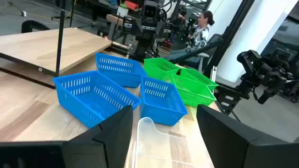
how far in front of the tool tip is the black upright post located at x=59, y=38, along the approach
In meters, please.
0.221 m.
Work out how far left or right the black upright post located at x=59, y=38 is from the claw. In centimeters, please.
19.6 cm to the left.
